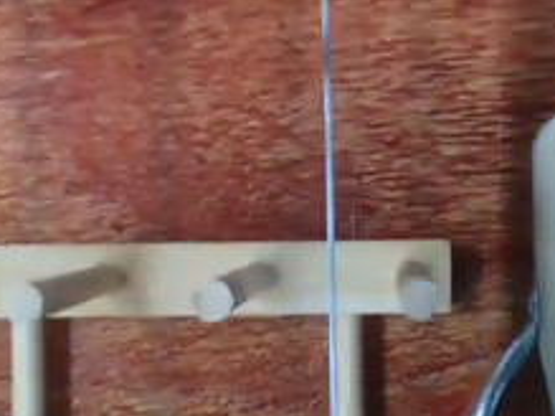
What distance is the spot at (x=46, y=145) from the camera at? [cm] 35.4 cm
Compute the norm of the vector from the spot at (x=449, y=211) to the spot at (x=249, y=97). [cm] 7.0 cm
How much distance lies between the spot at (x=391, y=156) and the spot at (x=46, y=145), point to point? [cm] 10.5 cm
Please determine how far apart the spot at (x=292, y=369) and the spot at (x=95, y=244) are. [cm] 7.0 cm
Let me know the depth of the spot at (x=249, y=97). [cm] 35.0 cm
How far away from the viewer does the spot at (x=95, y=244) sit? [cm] 34.3 cm
